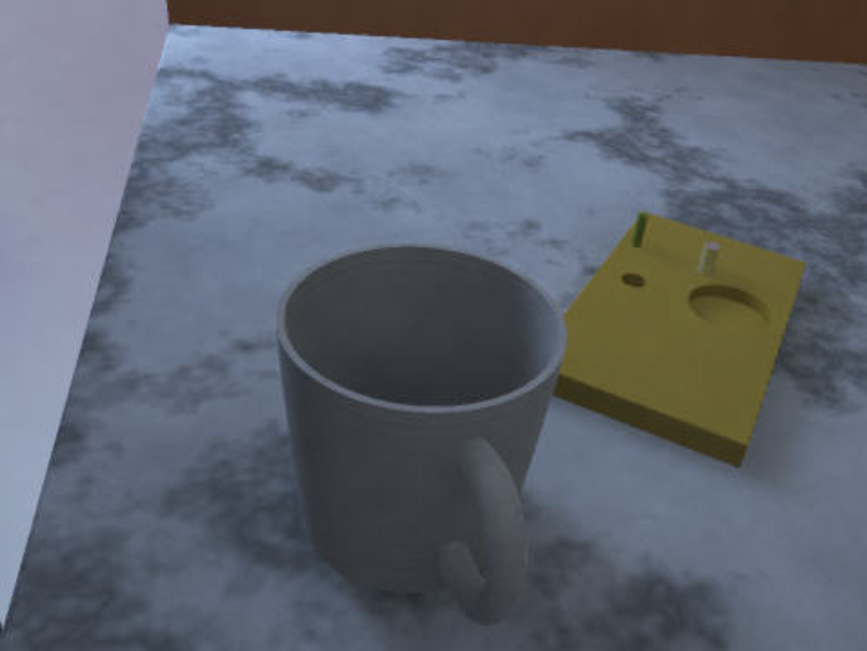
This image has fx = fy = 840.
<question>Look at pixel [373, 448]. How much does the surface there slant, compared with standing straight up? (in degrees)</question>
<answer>around 4°</answer>
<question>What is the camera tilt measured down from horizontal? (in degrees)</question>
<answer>around 35°</answer>
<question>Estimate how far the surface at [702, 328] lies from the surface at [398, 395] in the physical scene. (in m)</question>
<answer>around 0.15 meters</answer>
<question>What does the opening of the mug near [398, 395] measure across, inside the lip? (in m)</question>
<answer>around 0.08 meters</answer>
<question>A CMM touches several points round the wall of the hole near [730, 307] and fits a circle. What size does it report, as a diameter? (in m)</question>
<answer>around 0.04 meters</answer>
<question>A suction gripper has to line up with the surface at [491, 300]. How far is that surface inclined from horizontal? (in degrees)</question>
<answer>around 86°</answer>
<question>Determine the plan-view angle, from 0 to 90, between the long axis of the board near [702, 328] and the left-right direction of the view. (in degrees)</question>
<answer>around 61°</answer>
